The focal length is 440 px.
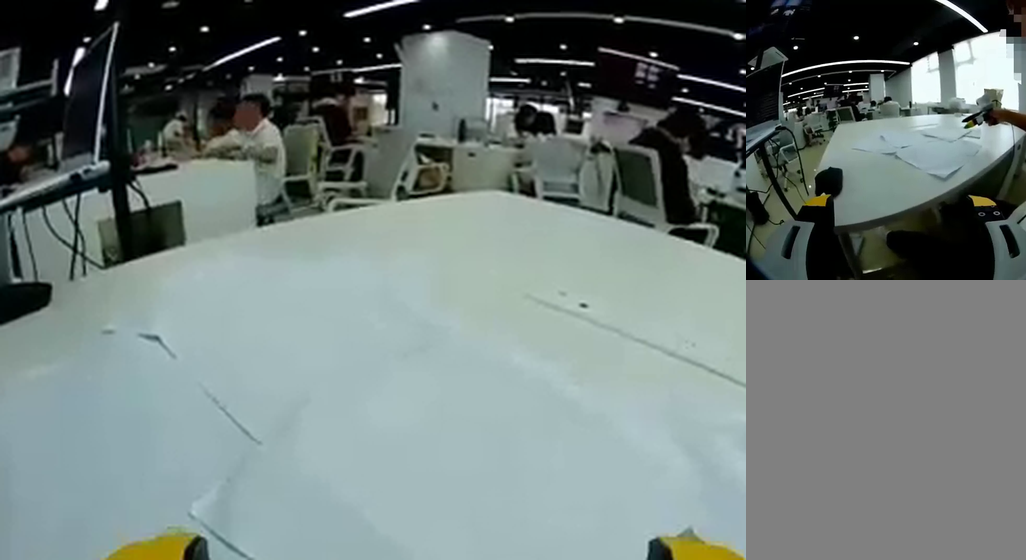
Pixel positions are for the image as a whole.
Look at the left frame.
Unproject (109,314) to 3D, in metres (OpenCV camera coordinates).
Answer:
(-0.281, 0.026, 0.408)

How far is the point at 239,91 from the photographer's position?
17.250ft

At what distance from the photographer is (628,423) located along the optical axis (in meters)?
0.233

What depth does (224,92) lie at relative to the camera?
5394 millimetres

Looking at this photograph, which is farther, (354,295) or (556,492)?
(354,295)

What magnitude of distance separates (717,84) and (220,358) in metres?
6.486

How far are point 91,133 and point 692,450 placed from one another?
2.854 feet

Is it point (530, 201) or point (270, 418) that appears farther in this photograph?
point (530, 201)

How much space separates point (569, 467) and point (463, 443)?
6.1 cm

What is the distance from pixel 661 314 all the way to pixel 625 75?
2.711 meters

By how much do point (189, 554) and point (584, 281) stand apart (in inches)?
19.41

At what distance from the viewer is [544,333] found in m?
0.352

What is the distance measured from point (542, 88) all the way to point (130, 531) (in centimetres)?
589.7

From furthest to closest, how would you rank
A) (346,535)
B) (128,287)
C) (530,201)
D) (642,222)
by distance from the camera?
(642,222) > (530,201) > (128,287) > (346,535)

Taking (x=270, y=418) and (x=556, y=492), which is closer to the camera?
(x=556, y=492)

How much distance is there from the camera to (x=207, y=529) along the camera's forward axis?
17.2cm

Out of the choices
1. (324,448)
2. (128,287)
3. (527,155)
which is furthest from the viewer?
(527,155)

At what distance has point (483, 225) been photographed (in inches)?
28.76

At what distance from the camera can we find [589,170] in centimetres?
337.6

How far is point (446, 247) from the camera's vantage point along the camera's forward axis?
1.923 ft

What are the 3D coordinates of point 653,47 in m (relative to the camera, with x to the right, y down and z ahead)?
(3.577, -3.364, 4.473)

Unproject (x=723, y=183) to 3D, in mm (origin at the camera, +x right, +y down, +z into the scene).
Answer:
(2390, -799, 2310)

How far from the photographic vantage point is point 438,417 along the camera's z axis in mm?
251
